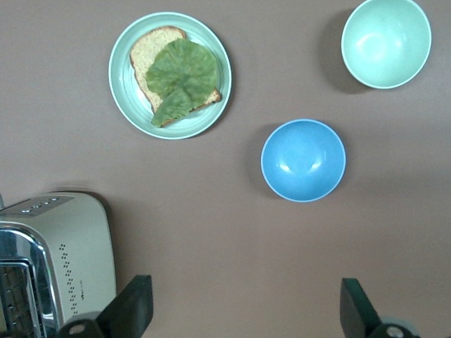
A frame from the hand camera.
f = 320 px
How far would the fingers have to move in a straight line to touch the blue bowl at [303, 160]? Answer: 16.0in
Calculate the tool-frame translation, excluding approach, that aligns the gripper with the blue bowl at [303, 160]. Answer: right: 2.9in and up: 2.0in
